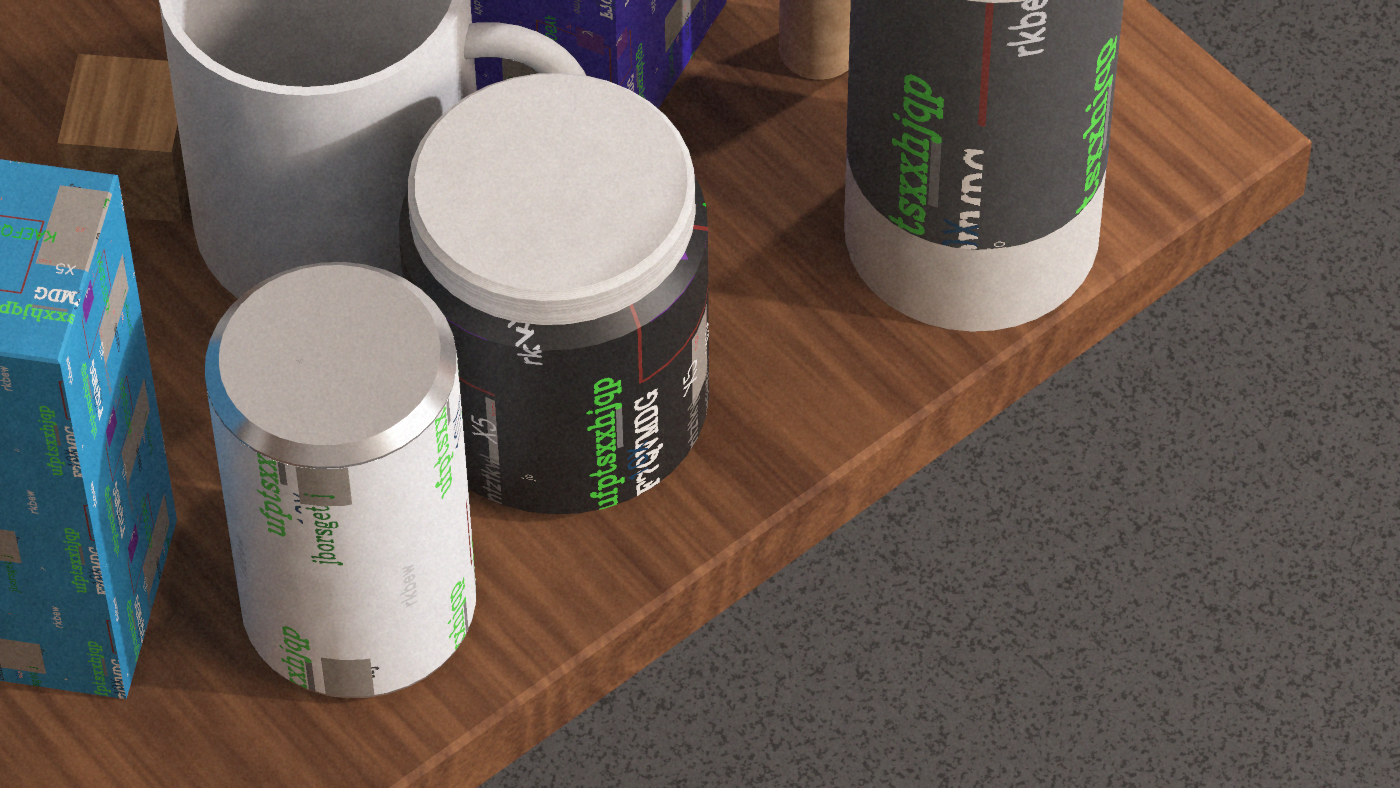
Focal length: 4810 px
Q: Estimate how far from the lens the can located at column 344, row 477 is.
A: 125 cm.
Q: Distance from camera: which is greater, the spot at column 518, row 764 or the jar located at column 565, row 287?
A: The spot at column 518, row 764.
Q: How far off is the can located at column 344, row 477 from the jar located at column 565, row 287?
A: 9 cm.
